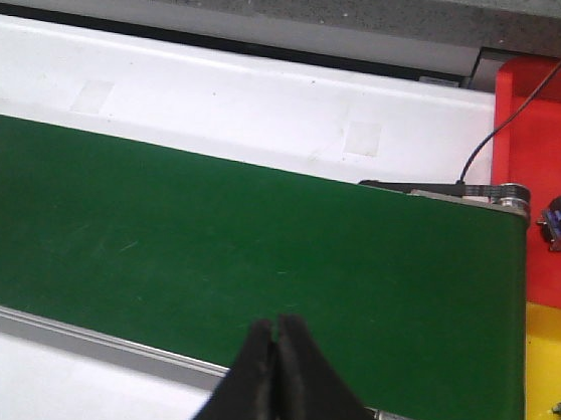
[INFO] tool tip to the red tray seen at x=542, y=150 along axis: 0.35m
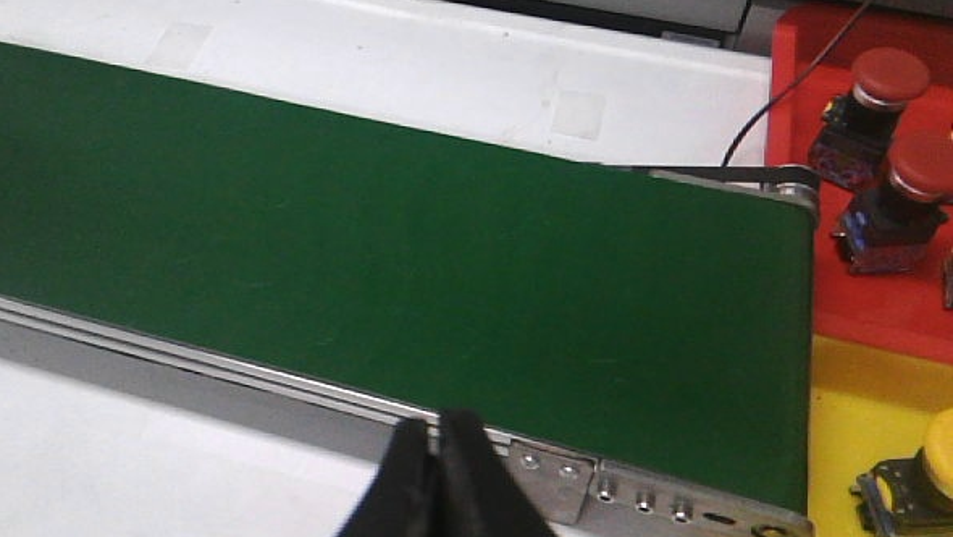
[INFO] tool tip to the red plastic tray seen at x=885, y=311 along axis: 0.28m
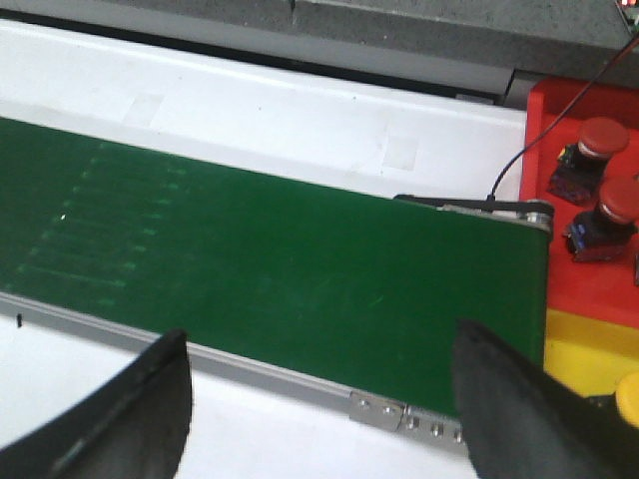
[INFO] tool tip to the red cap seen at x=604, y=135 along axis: 0.29m
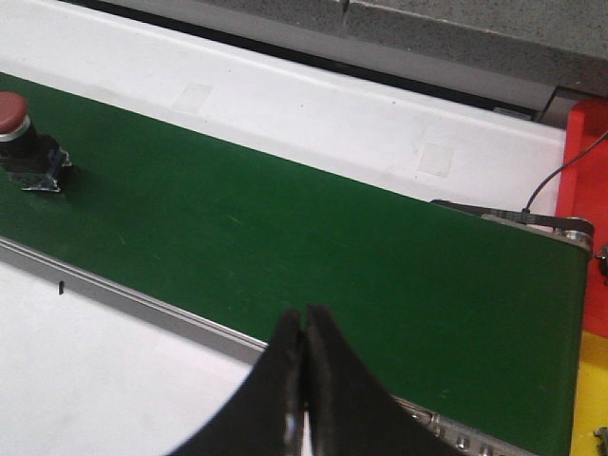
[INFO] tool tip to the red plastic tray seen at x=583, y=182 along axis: 0.34m
